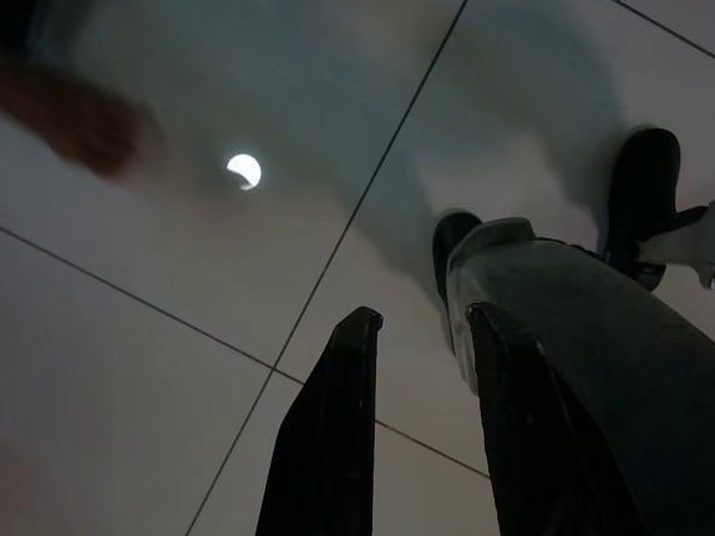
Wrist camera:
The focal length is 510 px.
Depth difference? the surface at column 390, row 143 vs. the surface at column 513, row 327. (Unit: centimeters) Answer in JSON.
=> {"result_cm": 46.5}
Can you tell if the surface at column 248, row 364 is closer to the camera than the surface at column 395, row 71? Answer in JSON.
=> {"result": false}
How far into the scene is the surface at column 622, row 23, counting from the camera (centimeters)? Answer in JSON.
=> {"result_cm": 51.5}
Distance of the surface at column 422, row 75 relative to the surface at column 248, row 364 (centimeters)? Answer in JSON.
=> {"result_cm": 40.2}
Can you tell if the surface at column 422, row 75 is more than 32 cm away from the camera? Answer in JSON.
=> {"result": true}
How far is the surface at column 622, row 23 located from the surface at column 386, row 120 (centimeters)? Answer in JSON.
=> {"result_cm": 26.9}
For the log: distance between the surface at column 395, row 71 and the surface at column 513, row 327 (centimeters)? Answer in JSON.
=> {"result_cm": 49.5}
